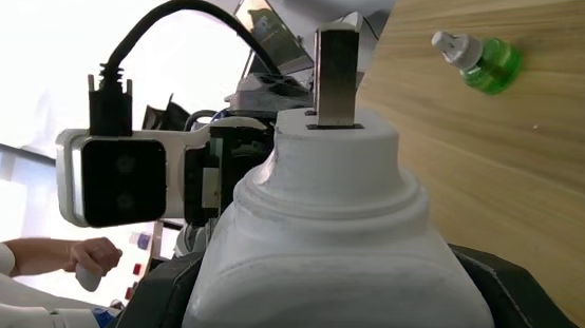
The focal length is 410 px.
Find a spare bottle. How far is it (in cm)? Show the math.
Location: (477, 60)
Endpoints: (433, 37), (515, 78)
Span in the image = √((515 − 433)² + (78 − 37)²) = 92 px
True span ≈ 8.2 cm
Depth = focal length × true span ÷ span in the image = 410 × 8.2 ÷ 92 = 36.5 cm
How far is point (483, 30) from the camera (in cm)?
42.2
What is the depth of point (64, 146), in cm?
18.4
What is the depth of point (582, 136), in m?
0.285
